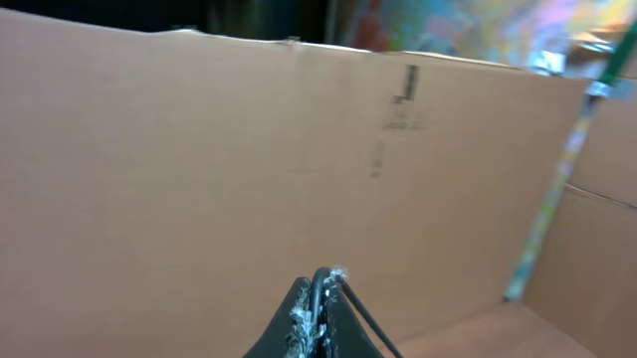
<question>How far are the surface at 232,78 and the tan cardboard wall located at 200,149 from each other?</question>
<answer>Roughly 11.9 cm in a straight line.</answer>
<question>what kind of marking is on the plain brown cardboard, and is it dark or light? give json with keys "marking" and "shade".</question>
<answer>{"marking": "small printed symbols", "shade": "dark"}</answer>
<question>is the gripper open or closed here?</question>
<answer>looks closed</answer>
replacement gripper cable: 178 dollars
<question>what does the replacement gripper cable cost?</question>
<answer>the replacement gripper cable costs 178 dollars.</answer>
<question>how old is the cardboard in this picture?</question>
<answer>i can't tell how old the cardboard is from a photo.</answer>
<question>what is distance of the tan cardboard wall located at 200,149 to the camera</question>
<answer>I'd estimate 49.7 cm.</answer>
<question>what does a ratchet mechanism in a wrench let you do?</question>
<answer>it lets you keep turning a fastener one way without taking the wrench off between strokes.</answer>
